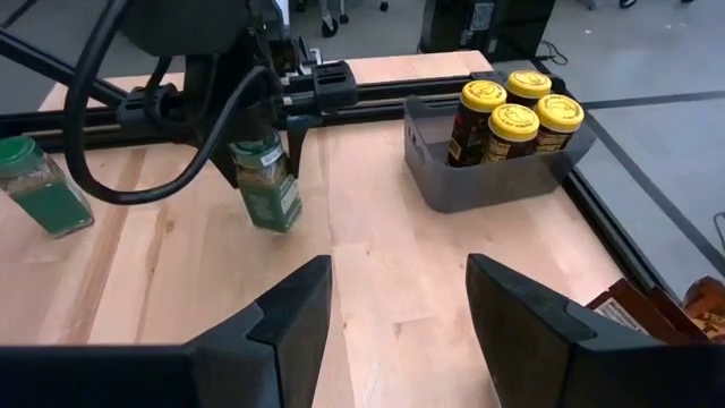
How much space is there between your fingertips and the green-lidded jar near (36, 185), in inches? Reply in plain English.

Straight-line range from the fingertips to the green-lidded jar near (36, 185): 16 inches.

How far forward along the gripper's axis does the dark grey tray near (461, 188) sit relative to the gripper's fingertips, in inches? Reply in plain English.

The along-axis distance from the fingertips to the dark grey tray works out to 11 inches.

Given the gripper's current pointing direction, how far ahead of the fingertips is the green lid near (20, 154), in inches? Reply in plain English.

To be level with the green lid near (20, 154), the gripper must still advance 9 inches.

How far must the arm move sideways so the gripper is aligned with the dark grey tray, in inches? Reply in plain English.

Relative to the jaws, the side-to-side position of the dark grey tray is 4 inches right.

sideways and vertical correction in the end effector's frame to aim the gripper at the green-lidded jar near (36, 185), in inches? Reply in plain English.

To center the green-lidded jar near (36, 185) on the tool axis, the gripper moves 13 inches left and 2 inches down.

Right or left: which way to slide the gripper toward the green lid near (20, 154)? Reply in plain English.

From the hand's current position, the green lid near (20, 154) is to the left.

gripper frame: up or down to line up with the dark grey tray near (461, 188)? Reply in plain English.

In gripper coordinates, the vertical direction toward the dark grey tray near (461, 188) is down.

